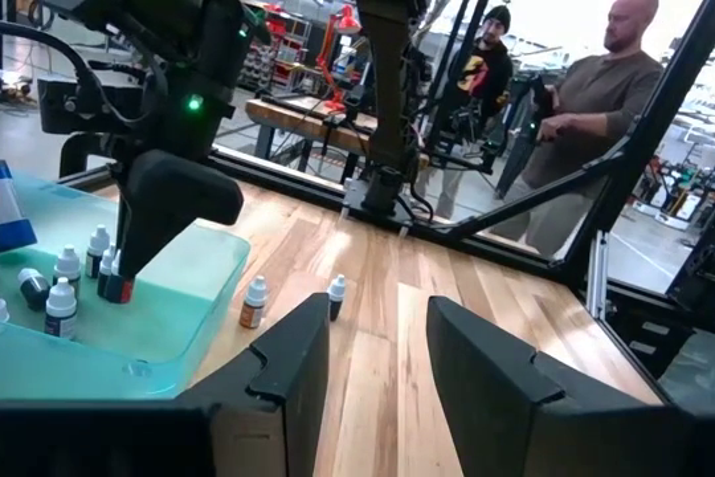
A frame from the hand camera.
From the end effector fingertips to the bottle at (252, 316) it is 28.8 centimetres.
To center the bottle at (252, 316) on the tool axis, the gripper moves 9.5 centimetres left and 13.4 centimetres down.
